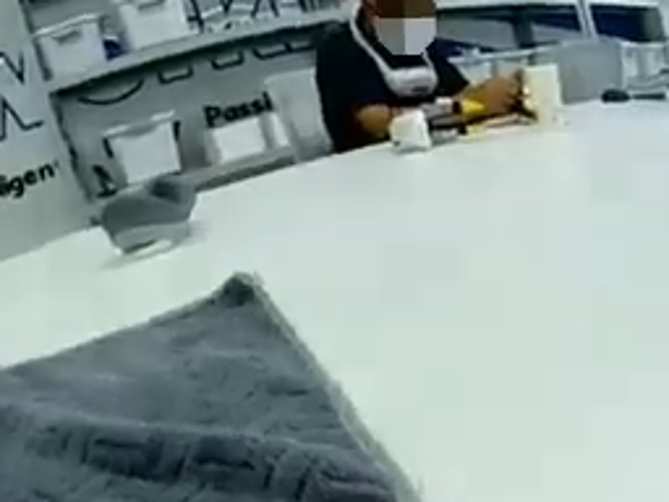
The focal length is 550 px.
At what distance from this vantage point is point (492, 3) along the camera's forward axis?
2.667 m

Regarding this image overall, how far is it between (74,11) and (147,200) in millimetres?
2241

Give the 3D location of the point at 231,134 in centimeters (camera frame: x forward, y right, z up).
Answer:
(233.3, -42.6, 50.7)

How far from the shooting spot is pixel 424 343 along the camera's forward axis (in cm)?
32.4

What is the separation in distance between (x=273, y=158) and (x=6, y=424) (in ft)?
6.791

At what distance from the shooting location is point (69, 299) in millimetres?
594

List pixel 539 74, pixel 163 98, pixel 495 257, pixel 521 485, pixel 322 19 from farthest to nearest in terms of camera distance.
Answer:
pixel 163 98, pixel 322 19, pixel 539 74, pixel 495 257, pixel 521 485

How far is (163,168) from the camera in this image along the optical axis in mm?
2334

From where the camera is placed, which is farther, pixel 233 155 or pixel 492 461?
pixel 233 155

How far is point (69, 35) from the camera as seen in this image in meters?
1.961

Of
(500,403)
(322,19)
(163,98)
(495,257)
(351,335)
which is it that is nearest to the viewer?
(500,403)

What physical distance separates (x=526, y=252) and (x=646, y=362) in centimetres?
18.8

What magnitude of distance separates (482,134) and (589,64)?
2.026 m

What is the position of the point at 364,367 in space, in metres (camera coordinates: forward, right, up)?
(0.313, 0.018, -0.065)

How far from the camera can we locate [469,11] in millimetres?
3118

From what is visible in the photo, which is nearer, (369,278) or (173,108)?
(369,278)

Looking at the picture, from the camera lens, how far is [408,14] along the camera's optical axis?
4.645 ft

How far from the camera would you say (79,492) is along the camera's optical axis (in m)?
0.218

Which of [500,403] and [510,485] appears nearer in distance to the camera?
[510,485]

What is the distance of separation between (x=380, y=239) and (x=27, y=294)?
48.7 cm

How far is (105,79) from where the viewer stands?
2509 mm

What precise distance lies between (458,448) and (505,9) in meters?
3.603

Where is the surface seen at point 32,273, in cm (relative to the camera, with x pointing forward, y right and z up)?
(81.2, -49.2, -2.8)
